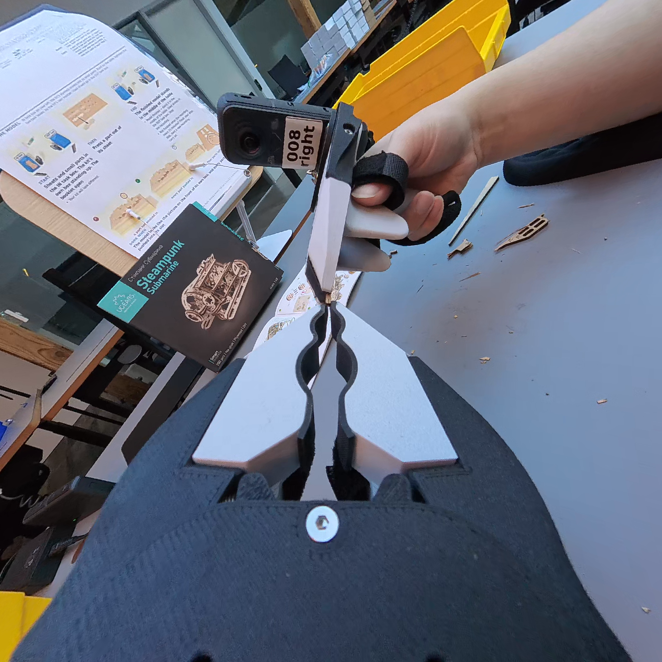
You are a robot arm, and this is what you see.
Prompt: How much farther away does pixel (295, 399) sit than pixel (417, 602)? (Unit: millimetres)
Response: Close to 39 millimeters.

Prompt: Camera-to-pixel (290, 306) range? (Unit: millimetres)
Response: Roughly 412 millimeters from the viewpoint.

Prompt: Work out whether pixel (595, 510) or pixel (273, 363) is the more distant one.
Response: The more distant is pixel (595, 510).

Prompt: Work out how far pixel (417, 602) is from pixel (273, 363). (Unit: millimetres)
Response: That's roughly 68 millimeters.

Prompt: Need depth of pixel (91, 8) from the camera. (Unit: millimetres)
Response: That's 3042 millimeters.

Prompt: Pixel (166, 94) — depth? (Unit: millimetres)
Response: Roughly 461 millimeters from the viewpoint.

